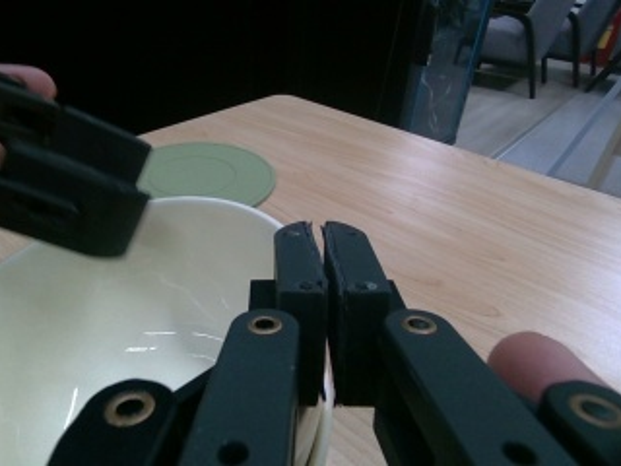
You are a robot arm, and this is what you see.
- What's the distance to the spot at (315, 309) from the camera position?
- Close to 0.077 m.
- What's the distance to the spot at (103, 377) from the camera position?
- Close to 0.179 m.
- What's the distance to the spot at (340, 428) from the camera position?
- Close to 0.210 m.
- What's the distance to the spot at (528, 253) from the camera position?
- Close to 0.344 m.
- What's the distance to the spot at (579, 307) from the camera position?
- Close to 0.296 m.
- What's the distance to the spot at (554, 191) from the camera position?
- Close to 0.438 m.
